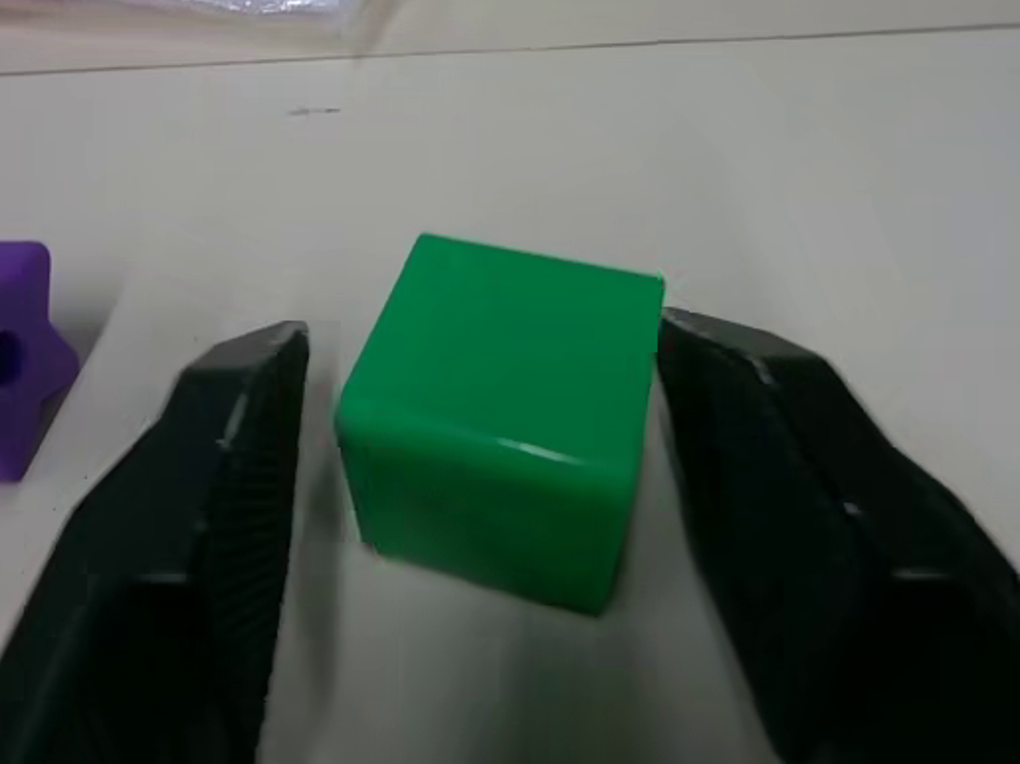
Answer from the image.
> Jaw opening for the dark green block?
2.8 centimeters.
